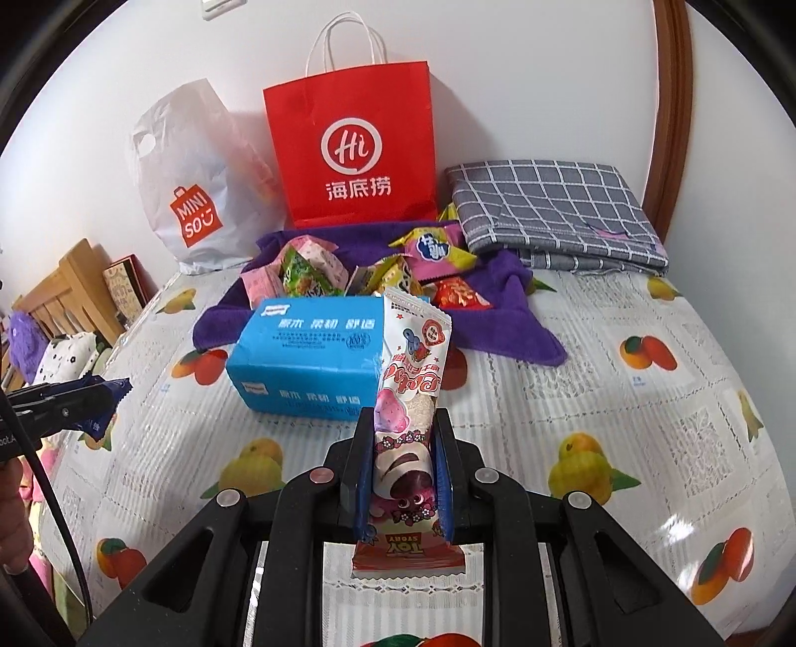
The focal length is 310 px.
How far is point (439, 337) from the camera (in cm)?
12.5
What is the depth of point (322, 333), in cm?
21.5
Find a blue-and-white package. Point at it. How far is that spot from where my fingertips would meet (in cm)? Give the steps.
Where the fingertips would meet: at (406, 422), depth ≈ 12.9 cm
Blue-and-white package: at (308, 358), depth ≈ 20.2 cm
Ahead = object depth - fingertip depth = 20.2 - 12.9 = 7.3 cm
Right of the fingertips ≈ -6.7 cm
Down from the fingertips ≈ -2.3 cm
Total distance = sqrt(ahead^2 + right^2 + down^2) = sqrt(7.3^2 + (-6.7)^2 + (-2.3)^2) = 10.2 cm
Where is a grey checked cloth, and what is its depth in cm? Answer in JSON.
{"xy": [576, 216], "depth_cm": 38.4}
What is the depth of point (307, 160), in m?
0.361
